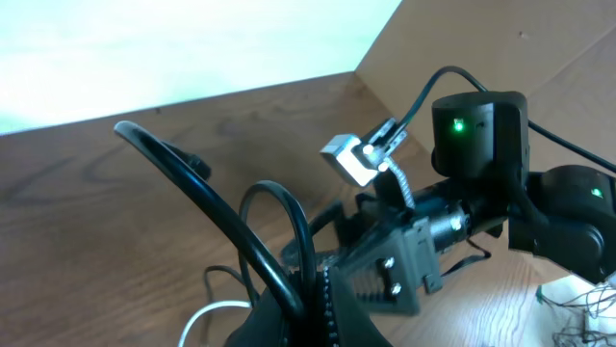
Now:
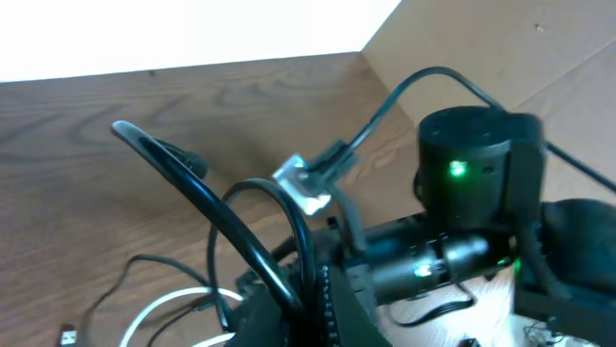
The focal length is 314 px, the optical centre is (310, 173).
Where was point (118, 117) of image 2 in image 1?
[127, 154]
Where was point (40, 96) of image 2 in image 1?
[55, 141]
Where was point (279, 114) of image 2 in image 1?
[279, 138]
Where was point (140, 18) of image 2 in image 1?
[142, 62]
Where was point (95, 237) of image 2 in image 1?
[110, 271]
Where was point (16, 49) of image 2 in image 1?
[33, 101]
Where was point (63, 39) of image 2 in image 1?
[73, 87]
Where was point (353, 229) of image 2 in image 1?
moved
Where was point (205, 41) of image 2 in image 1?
[204, 76]
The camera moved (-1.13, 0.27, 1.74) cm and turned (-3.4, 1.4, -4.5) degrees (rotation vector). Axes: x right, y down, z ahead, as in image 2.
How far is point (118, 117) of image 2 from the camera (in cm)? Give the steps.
Same point in image 1: (127, 154)
Lens distortion: small
Without the rotation = (127, 154) rotated by (3.4, -1.4, 4.5) degrees = (118, 120)
Shift in y = 120 - 117 = 3 px, too small to triangulate
Depth by eye ≈ 48.0 cm
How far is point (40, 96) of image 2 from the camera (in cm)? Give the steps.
Same point in image 1: (55, 141)
Lens distortion: small
Without the rotation = (55, 141) rotated by (3.4, -1.4, 4.5) degrees = (44, 100)
Shift in x = 44 - 40 = 4 px, too small to triangulate
Depth by eye ≈ 43.5 cm
